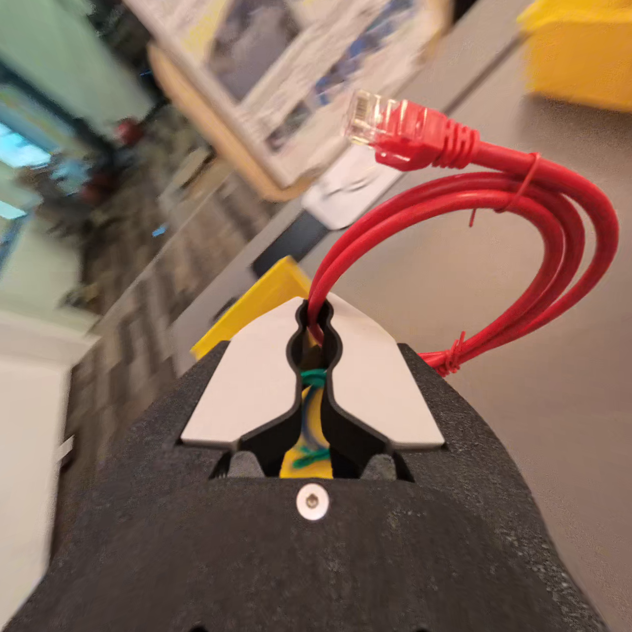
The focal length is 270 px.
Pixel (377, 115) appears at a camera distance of 8 centimeters.
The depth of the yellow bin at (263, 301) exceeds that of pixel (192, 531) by 39 centimeters.
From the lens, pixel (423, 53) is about 36 centimeters away.
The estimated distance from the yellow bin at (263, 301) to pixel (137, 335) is 242 centimeters.
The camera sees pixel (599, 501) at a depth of 23 centimeters.
